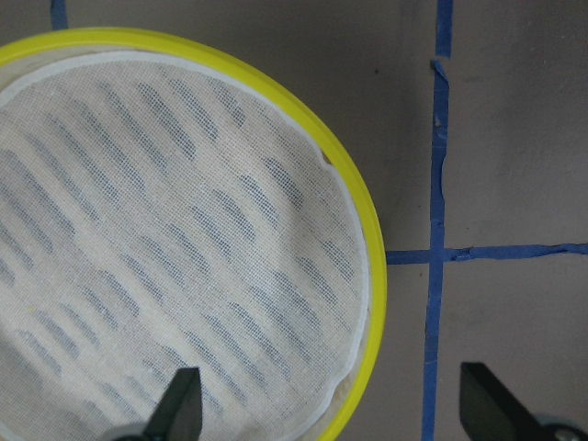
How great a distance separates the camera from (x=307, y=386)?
22.2 centimetres

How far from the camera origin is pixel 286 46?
272mm

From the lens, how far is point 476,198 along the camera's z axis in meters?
0.30

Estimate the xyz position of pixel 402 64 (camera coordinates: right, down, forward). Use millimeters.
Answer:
(69, -101, 276)

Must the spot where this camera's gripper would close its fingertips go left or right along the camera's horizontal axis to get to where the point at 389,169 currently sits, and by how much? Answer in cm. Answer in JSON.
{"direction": "right", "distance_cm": 5.2}

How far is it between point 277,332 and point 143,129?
0.389 feet

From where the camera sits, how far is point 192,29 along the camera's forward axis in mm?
269

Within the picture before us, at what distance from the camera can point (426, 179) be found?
293 mm

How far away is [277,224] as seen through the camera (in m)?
0.21

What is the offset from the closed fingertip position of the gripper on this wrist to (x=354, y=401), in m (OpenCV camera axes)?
(0.014, 0.024, 0.032)

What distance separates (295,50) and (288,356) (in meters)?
0.19

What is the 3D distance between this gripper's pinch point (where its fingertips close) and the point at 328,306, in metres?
0.06

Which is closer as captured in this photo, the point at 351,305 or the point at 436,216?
the point at 351,305

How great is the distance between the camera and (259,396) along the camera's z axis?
0.744ft

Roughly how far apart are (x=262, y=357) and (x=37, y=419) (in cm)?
12.0

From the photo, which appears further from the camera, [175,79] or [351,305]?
[351,305]

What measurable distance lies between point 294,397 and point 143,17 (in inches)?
9.56

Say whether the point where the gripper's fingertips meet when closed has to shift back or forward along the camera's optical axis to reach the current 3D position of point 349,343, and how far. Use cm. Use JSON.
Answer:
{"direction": "forward", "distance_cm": 4.7}

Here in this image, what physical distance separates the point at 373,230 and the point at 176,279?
10.4cm

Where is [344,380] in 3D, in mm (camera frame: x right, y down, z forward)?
(23, 75, 200)

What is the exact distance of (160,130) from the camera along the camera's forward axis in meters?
0.20

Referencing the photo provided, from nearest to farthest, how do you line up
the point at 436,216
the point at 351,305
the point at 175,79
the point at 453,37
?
the point at 175,79 → the point at 351,305 → the point at 453,37 → the point at 436,216

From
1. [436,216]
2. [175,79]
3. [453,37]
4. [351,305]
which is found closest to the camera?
[175,79]

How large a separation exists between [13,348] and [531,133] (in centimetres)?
33.4

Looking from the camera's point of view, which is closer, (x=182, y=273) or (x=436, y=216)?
(x=182, y=273)

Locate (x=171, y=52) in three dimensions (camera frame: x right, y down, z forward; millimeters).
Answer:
(-48, -65, 165)

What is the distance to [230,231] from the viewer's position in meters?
0.21
